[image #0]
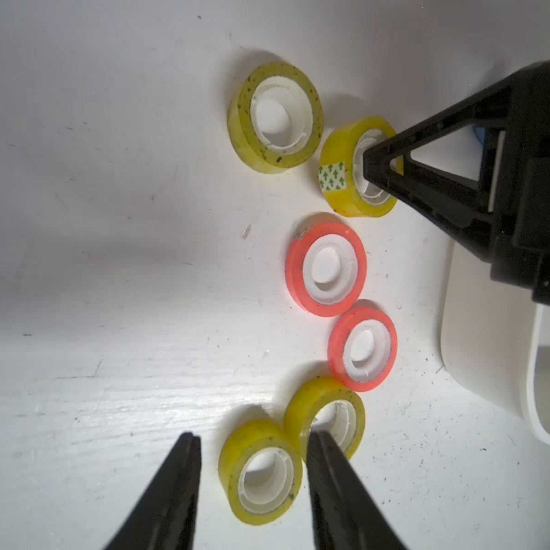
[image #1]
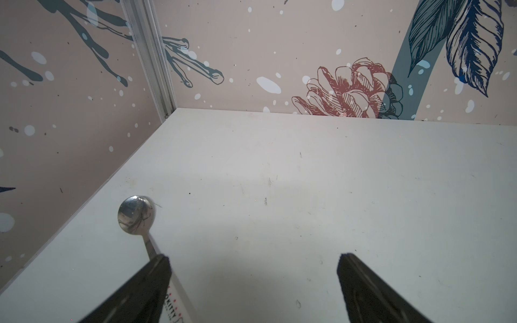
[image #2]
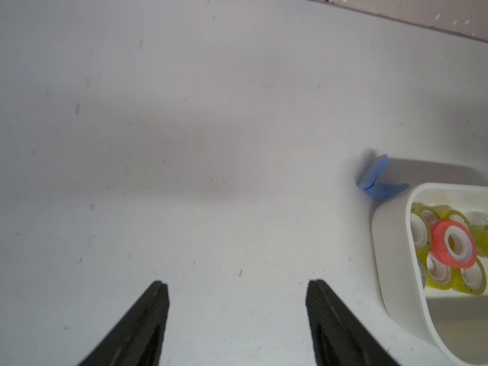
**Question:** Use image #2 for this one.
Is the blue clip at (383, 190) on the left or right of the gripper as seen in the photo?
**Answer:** Right.

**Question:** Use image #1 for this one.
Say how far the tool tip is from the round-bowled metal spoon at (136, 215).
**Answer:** 19.3 cm.

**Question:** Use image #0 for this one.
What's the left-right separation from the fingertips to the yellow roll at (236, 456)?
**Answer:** Left: 1.2 cm.

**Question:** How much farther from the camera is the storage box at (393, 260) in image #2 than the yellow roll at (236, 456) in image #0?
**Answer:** 8.0 cm.

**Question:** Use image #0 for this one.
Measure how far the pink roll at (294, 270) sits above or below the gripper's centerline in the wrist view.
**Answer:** Up: 0.9 cm.

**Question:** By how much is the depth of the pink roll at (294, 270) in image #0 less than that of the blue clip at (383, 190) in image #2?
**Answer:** 11.5 cm.

